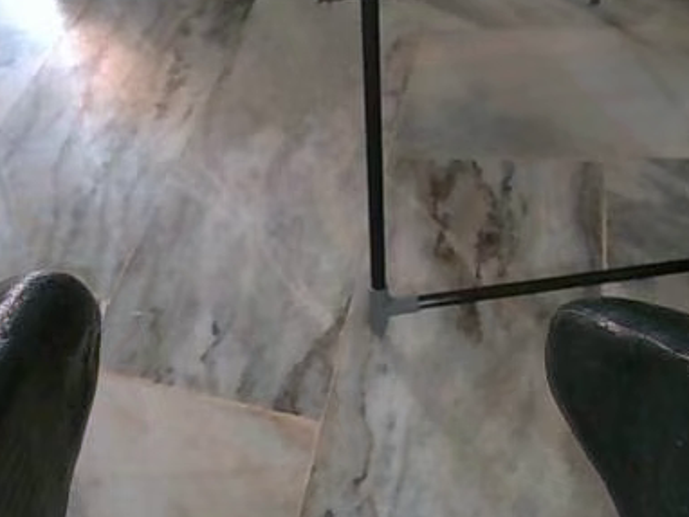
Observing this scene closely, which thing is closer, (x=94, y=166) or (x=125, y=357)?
(x=125, y=357)

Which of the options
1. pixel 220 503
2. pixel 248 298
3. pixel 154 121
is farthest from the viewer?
pixel 154 121

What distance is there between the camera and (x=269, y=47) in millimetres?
1193

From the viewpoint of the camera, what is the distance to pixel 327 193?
3.305ft

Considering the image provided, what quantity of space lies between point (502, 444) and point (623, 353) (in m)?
0.749

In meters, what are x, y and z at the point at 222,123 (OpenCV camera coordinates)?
(-0.182, -0.201, 1.086)

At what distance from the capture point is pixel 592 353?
0.095m

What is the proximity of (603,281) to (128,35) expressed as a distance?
0.836 metres

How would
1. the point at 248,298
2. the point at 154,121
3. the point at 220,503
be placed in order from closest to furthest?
the point at 220,503 < the point at 248,298 < the point at 154,121

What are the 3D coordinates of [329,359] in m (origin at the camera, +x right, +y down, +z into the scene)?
(-0.019, 0.118, 0.855)

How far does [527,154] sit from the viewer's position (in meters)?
1.058

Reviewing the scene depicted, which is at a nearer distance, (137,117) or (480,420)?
(480,420)

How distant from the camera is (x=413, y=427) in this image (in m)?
0.809

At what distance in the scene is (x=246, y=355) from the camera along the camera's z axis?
853 millimetres

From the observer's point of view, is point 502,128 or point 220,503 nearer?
point 220,503

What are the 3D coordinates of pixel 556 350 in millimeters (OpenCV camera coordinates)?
(29, 13, 105)

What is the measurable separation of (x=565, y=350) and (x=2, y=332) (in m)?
0.072

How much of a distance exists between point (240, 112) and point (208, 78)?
9.6 centimetres

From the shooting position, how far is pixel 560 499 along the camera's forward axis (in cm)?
76.7

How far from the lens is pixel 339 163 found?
1043 millimetres

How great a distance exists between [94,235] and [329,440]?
0.419 meters

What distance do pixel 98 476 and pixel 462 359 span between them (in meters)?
0.427

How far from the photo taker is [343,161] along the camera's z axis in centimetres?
104.6
